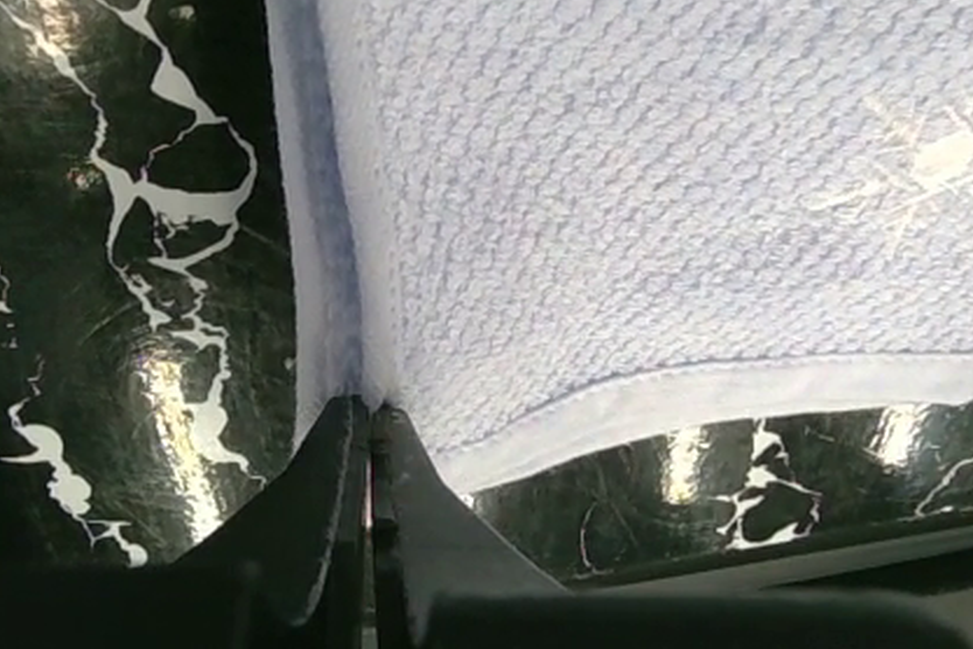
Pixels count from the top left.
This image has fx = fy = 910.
| axial distance tip to the light blue bear-face towel at pixel [698, 64] | 4.1 centimeters |
| sideways offset of the light blue bear-face towel at pixel [698, 64] from fingertips | 5.1 centimeters right |
